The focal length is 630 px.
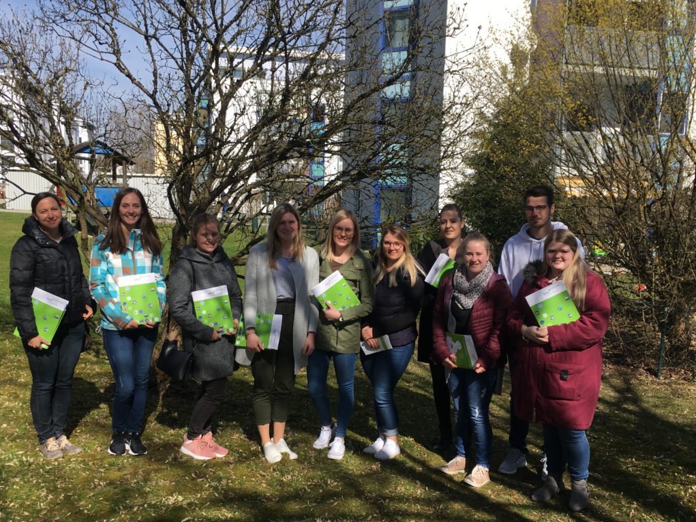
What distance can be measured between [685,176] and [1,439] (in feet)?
30.8

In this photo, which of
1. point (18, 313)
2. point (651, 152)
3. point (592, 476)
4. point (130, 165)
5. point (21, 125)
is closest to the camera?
point (18, 313)

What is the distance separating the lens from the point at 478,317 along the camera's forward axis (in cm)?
461

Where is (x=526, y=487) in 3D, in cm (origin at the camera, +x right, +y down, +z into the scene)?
(137, 175, 482)

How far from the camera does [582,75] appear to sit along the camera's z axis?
9.70 metres

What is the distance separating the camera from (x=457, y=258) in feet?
16.4

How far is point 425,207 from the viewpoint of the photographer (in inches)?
330

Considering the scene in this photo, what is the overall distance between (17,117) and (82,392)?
2888 millimetres

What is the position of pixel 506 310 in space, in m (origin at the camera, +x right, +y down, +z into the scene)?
(1.15, 0.36, 4.58)

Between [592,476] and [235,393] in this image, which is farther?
[235,393]

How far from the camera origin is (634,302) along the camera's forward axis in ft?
32.0

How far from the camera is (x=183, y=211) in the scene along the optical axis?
19.9 ft

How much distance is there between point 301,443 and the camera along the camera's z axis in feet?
18.2

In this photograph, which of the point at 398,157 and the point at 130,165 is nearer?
the point at 398,157

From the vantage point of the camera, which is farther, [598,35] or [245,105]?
[598,35]

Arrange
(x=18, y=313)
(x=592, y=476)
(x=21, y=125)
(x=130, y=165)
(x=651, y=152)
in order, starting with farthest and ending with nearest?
(x=651, y=152)
(x=130, y=165)
(x=21, y=125)
(x=592, y=476)
(x=18, y=313)

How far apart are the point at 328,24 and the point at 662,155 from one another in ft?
19.7

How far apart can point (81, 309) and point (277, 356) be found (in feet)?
5.00

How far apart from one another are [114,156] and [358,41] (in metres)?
3.38

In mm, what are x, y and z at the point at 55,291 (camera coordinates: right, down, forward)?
(-2137, 222, 4553)

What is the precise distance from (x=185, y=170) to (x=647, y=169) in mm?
7082

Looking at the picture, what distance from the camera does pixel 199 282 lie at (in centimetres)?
476

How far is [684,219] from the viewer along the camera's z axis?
941cm
